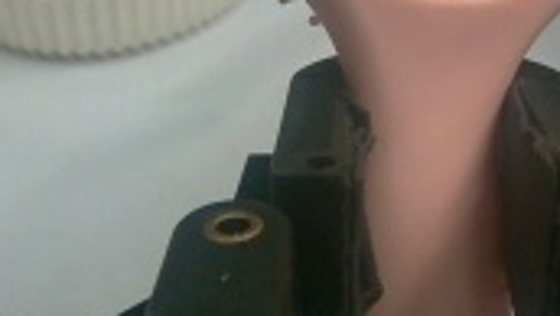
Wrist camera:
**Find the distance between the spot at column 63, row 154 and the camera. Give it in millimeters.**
256mm

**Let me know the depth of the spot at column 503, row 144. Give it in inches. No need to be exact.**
4in

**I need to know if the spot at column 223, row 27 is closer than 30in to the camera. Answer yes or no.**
Yes

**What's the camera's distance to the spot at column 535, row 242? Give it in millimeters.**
79mm

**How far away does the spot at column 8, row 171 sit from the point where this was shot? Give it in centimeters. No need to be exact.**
25cm

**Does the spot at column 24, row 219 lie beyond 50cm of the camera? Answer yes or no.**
No

